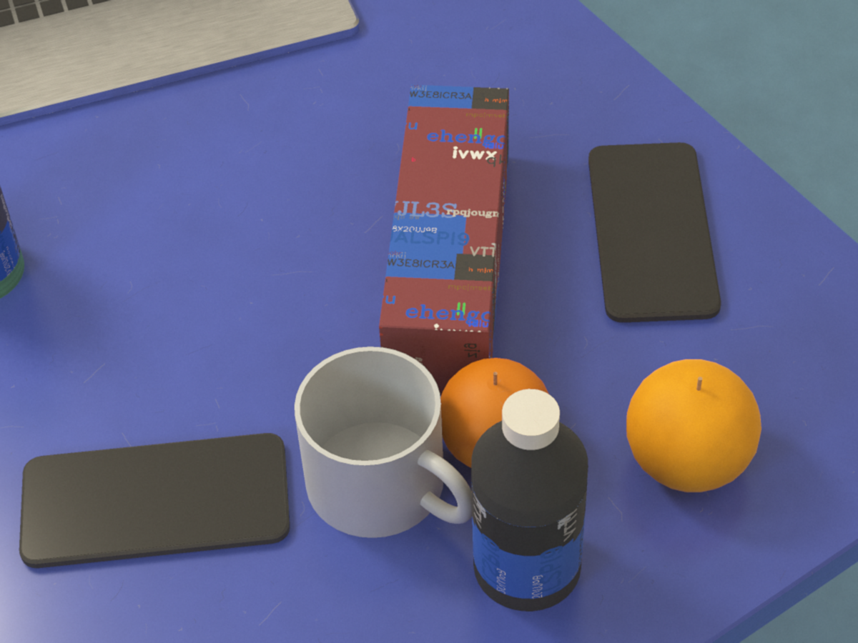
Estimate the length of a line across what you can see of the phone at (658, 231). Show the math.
Real size ≈ 7.6 cm
Edges: (597, 238), (707, 226)
Size in pixels = sqrt((707 - 597)^2 + (238 - 226)^2) = 111 px
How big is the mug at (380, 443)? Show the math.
Real size ≈ 11.3 cm
Edges: (364, 347), (396, 534)
Size in pixels = sqrt((396 - 364)^2 + (534 - 347)^2) = 190 px
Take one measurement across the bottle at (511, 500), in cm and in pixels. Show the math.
Real size ≈ 6.2 cm
Edges: (472, 500), (585, 500)
Size in pixels = 585 - 472 = 113 px
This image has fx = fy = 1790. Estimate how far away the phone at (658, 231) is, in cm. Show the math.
Distance = focal length * real size / size in pixels = 1790 * 7.6 / 111 = 122.6 cm
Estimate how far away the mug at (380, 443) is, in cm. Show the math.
Distance = focal length * real size / size in pixels = 1790 * 11.3 / 190 = 106.5 cm
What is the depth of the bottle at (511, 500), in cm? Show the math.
Distance = focal length * real size / size in pixels = 1790 * 6.2 / 113 = 98.2 cm
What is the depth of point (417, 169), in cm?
116.5
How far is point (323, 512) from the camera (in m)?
1.07
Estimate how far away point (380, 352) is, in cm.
106.1
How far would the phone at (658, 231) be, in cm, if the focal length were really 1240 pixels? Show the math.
Distance = focal length * real size / size in pixels = 1240 * 7.6 / 111 = 84.9 cm
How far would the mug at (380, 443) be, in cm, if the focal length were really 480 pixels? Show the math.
Distance = focal length * real size / size in pixels = 480 * 11.3 / 190 = 28.5 cm
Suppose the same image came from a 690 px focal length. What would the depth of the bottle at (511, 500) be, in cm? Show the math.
Distance = focal length * real size / size in pixels = 690 * 6.2 / 113 = 37.9 cm
